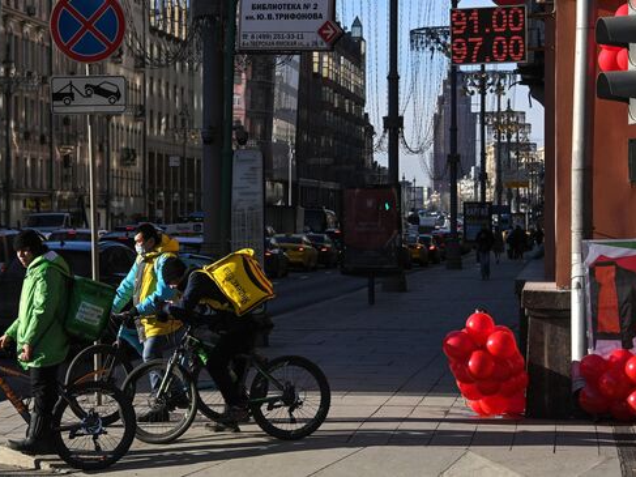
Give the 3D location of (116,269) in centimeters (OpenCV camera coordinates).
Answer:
(-273, 43, 2125)

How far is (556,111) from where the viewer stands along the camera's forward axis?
1334 centimetres

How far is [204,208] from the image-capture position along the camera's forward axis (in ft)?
67.0

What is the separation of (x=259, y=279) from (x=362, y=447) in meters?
1.43

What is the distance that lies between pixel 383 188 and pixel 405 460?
71.4 ft

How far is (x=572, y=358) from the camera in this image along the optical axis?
12522 mm

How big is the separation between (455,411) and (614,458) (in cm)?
284

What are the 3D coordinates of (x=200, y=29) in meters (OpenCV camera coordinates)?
(-1.53, -2.72, 20.39)

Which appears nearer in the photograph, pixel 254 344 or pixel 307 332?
pixel 254 344

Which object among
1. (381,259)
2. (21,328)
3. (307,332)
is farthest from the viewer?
(381,259)

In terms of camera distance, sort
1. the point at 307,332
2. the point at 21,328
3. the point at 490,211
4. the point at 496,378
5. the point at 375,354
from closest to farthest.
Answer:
1. the point at 21,328
2. the point at 496,378
3. the point at 375,354
4. the point at 307,332
5. the point at 490,211

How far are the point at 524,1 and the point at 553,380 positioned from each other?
1604 cm

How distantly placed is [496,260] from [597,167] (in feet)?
192

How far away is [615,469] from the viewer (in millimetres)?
9932

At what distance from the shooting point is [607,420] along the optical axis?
1235cm

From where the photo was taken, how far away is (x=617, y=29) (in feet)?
31.2

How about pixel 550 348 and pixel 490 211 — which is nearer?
pixel 550 348

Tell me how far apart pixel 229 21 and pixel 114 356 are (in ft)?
27.0

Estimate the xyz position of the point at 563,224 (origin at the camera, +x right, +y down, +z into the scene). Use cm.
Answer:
(204, -12, 1309)

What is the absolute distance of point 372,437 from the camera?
11631 millimetres

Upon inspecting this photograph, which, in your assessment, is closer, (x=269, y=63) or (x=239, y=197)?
(x=239, y=197)

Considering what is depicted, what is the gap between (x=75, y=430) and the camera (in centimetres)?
1065

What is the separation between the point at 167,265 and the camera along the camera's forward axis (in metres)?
11.8
